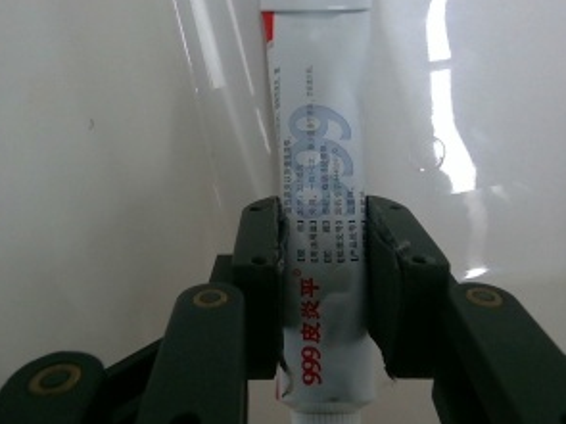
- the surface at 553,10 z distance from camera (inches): 5
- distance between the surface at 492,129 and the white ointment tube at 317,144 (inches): 3
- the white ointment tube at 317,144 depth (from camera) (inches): 3
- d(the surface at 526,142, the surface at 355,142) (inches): 3
